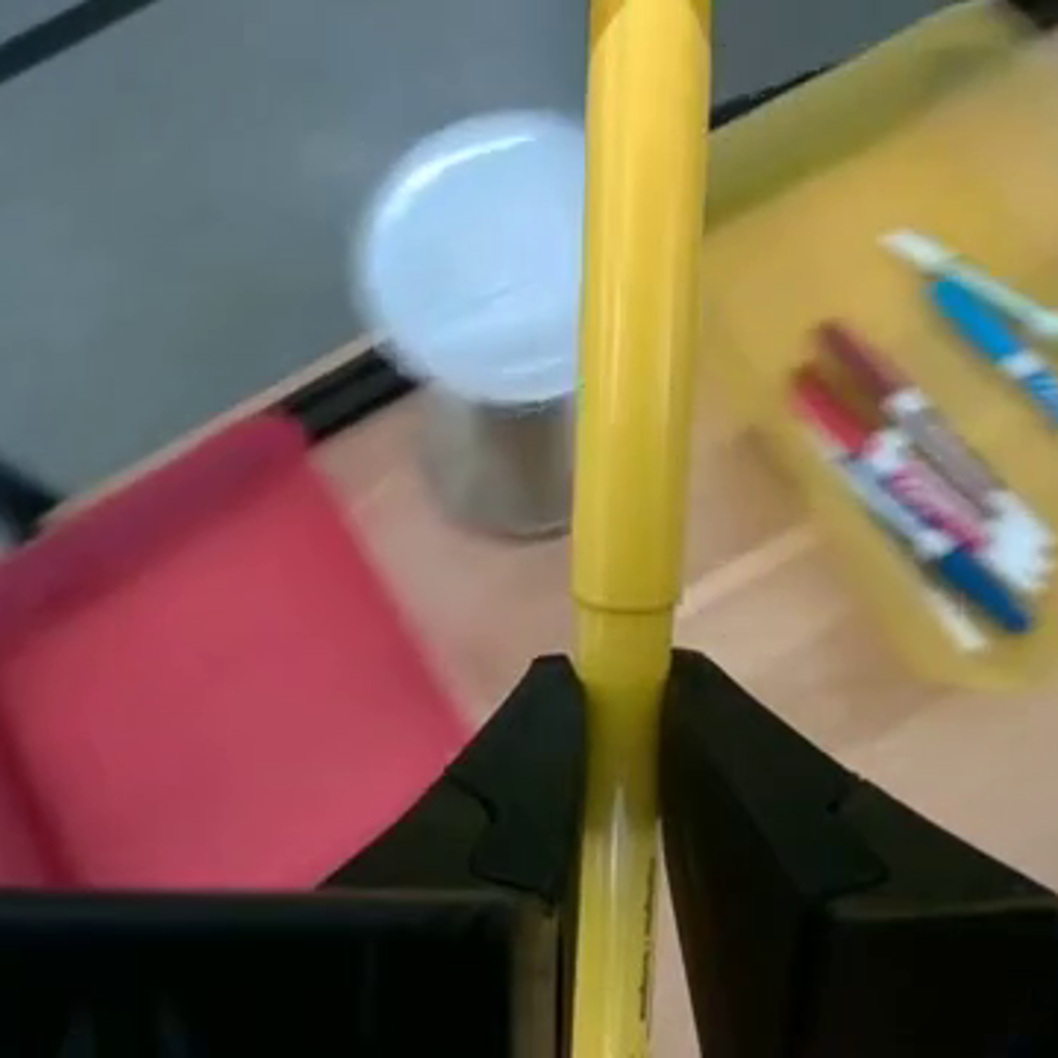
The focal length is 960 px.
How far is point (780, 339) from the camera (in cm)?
45.7
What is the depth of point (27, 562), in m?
0.39
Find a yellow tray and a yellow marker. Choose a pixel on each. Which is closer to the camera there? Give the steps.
Yellow tray: pixel (997, 171), depth ≈ 44.9 cm
Yellow marker: pixel (650, 54), depth ≈ 8.8 cm
Depths: 8.8 < 44.9
Answer: yellow marker
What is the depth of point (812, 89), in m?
0.42
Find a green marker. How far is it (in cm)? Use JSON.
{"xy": [1050, 324], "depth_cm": 44.5}
